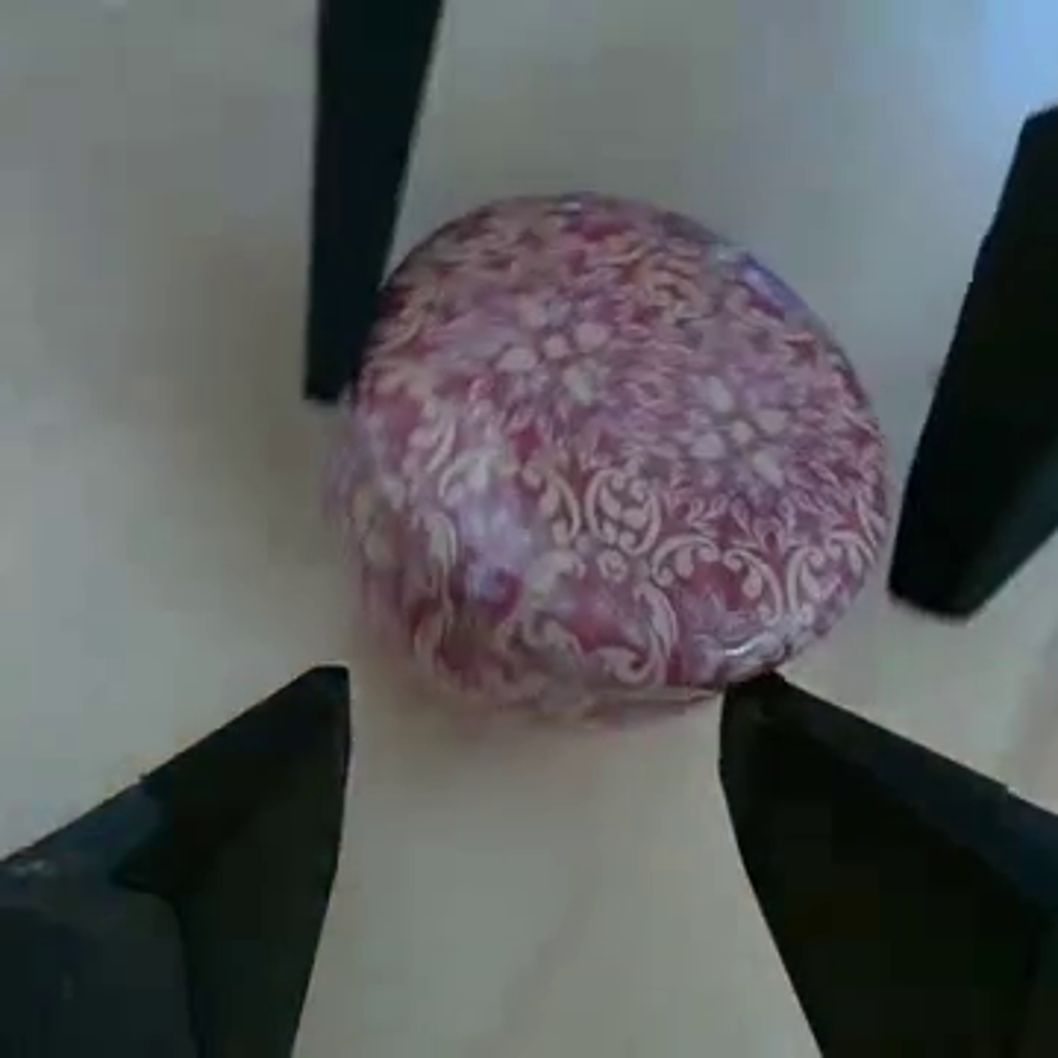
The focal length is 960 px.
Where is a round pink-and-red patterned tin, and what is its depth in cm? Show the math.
Location: (615, 442)
Edge pixels: (348, 456), (886, 456)
Size in pixels = 886 - 348 = 538 px
Actual size ≈ 6.2 cm
Depth = focal length · actual size / size in pixels = 960 · 6.2 / 538 = 11.1 cm
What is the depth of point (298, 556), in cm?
13.0
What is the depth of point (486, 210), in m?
0.12
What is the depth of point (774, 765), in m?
0.08
